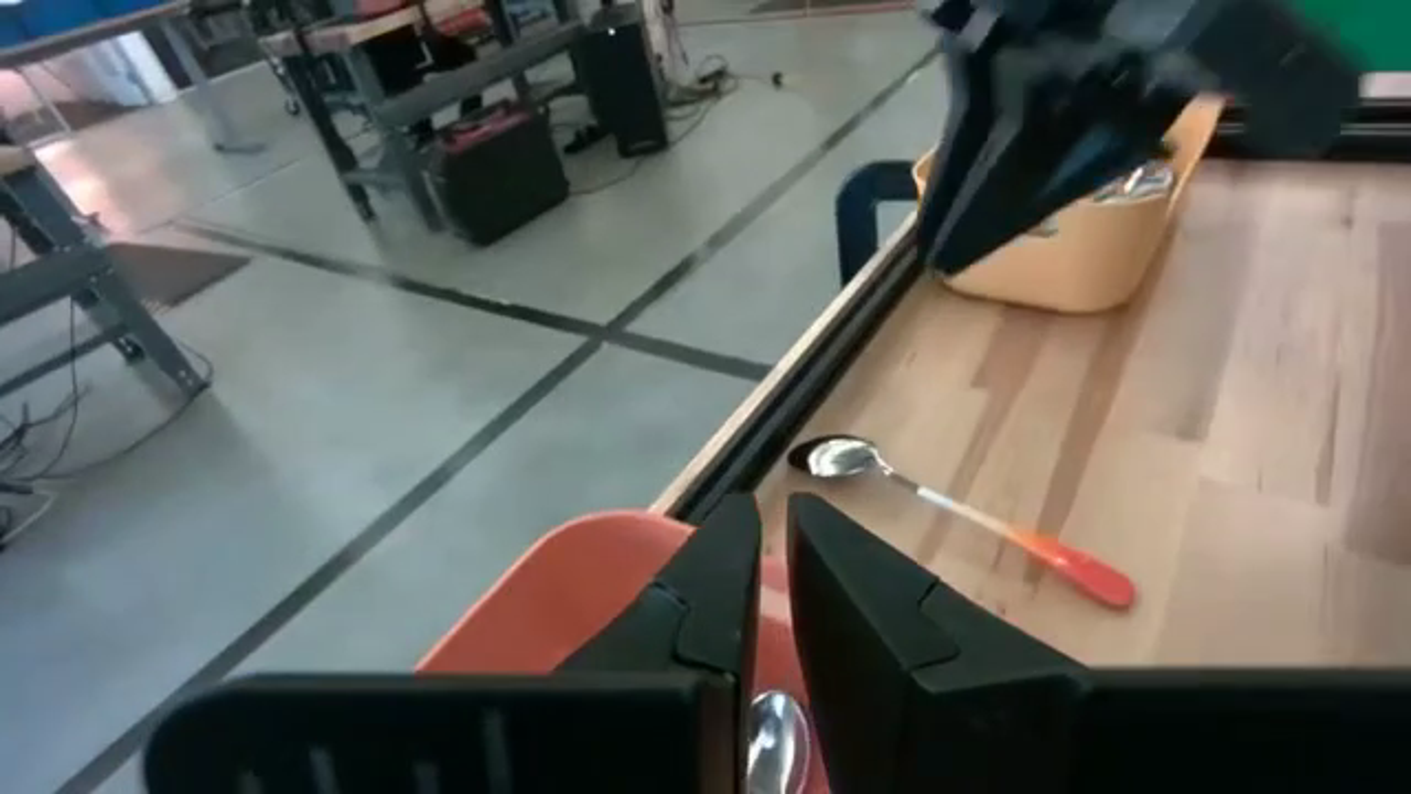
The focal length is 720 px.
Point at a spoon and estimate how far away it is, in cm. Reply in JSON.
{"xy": [834, 455], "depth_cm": 36.4}
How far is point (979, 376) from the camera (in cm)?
40.1
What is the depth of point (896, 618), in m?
0.066
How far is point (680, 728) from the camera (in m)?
0.035
